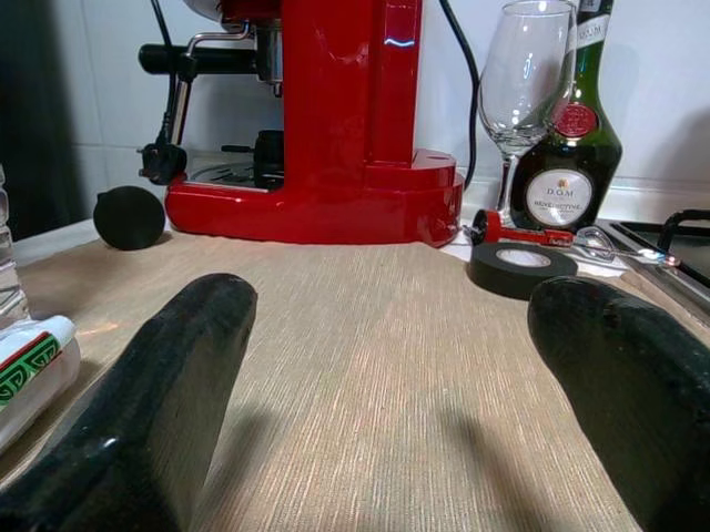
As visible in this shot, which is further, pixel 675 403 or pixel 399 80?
pixel 399 80

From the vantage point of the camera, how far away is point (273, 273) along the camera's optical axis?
0.293 meters

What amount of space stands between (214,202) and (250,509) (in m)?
0.282

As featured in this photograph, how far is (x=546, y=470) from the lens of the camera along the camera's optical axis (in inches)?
5.61

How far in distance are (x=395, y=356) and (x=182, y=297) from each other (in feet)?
0.444

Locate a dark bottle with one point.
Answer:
[576,155]

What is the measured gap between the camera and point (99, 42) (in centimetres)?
57.5

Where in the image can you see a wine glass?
(530, 77)

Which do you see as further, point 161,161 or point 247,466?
point 161,161

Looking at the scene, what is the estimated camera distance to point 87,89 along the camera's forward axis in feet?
1.970

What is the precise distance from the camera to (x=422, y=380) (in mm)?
186

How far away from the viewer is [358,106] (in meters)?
0.328

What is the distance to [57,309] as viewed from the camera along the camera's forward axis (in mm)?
230

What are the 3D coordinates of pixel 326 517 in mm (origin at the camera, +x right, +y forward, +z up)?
(-8, 125, -73)

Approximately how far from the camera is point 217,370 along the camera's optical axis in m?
0.082

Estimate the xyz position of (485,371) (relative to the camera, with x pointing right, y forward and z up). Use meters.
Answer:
(0.057, 0.193, -0.049)

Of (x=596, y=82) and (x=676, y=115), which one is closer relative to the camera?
(x=596, y=82)

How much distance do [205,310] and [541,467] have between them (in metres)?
0.124

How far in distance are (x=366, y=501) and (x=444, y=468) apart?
0.029 m
